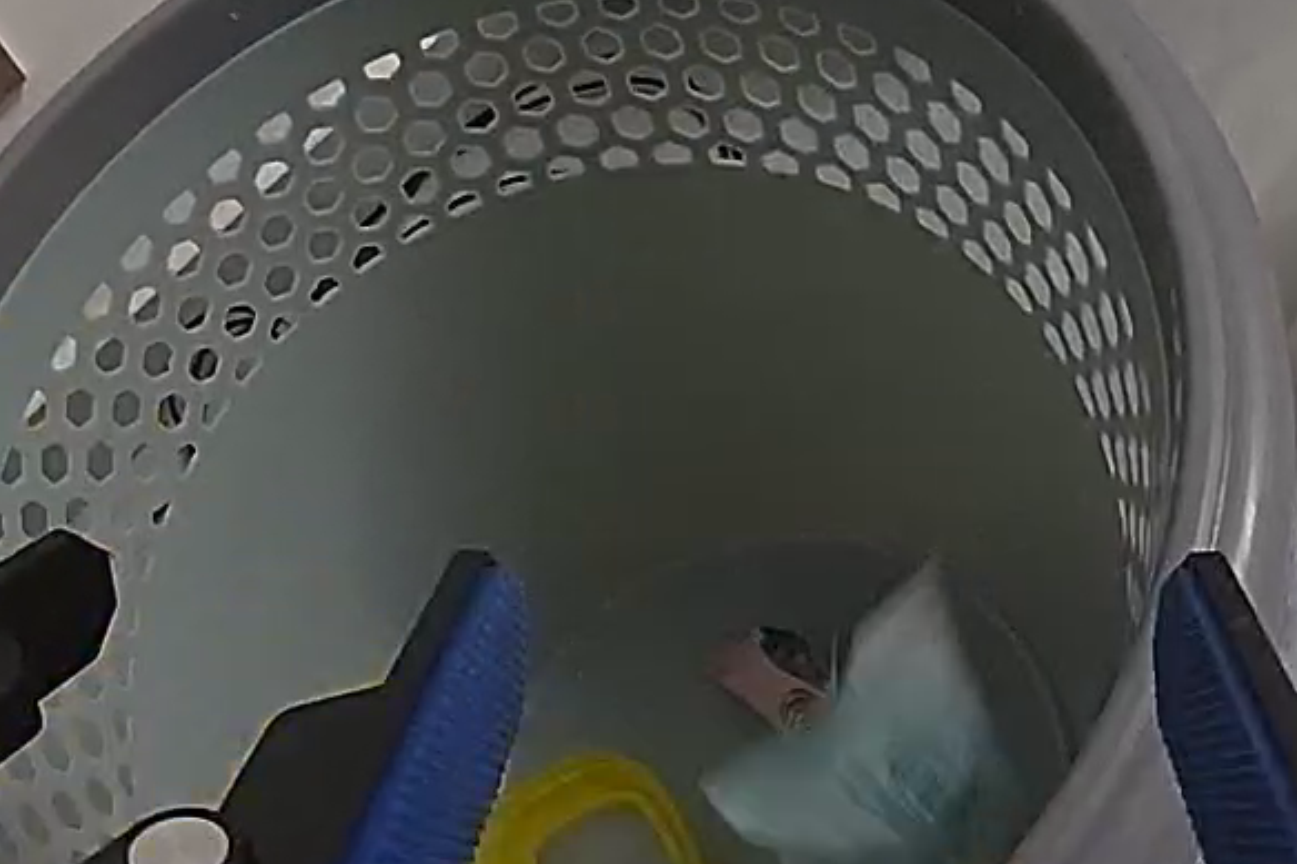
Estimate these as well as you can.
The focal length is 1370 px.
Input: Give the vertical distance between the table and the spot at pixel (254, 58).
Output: 0.0 cm
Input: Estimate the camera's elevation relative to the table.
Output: 17.3 cm
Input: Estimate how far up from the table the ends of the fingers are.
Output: 4.8 cm
